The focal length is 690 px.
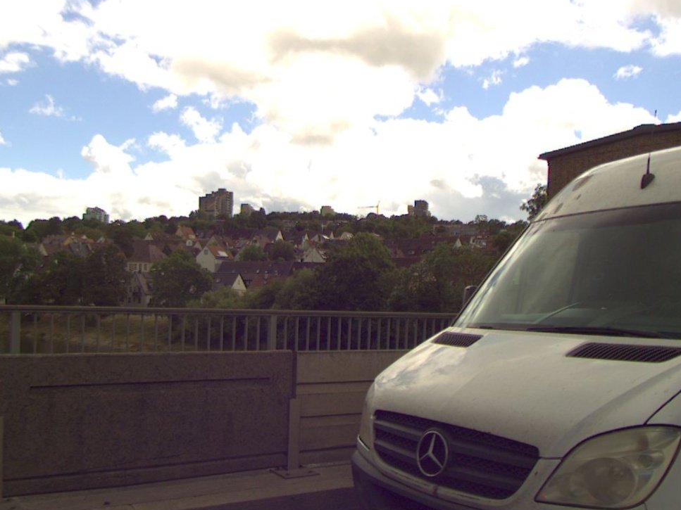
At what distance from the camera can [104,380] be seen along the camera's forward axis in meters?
4.40

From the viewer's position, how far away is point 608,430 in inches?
128

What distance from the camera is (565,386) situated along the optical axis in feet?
11.5

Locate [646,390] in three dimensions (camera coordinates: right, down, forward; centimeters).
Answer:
(140, 60, 325)

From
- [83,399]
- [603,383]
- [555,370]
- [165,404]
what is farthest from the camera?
[165,404]

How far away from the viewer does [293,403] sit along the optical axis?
17.0 feet

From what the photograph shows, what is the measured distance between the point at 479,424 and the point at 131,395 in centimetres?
228

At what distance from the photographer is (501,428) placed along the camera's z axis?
152 inches

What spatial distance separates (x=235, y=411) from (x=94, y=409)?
1.01 metres

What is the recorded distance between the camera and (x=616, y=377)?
3433 mm

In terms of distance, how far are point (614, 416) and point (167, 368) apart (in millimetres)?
2833

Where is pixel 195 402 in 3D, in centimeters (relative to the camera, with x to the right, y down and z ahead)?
(-103, 101, 481)

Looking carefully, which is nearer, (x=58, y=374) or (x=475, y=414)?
(x=475, y=414)

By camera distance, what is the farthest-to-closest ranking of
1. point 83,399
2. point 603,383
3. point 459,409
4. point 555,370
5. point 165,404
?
point 165,404, point 83,399, point 459,409, point 555,370, point 603,383

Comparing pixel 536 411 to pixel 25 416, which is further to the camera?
pixel 25 416

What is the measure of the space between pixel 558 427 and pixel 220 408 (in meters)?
2.39

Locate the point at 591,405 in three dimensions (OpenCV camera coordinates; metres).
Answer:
(1.18, 0.69, 3.31)

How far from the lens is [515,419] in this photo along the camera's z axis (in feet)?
11.9

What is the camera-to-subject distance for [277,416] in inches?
201

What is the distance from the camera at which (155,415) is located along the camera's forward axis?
15.1ft

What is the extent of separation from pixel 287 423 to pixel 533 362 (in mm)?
2045

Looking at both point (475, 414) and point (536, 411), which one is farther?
point (475, 414)

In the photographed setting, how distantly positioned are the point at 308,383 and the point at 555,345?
2.05 metres
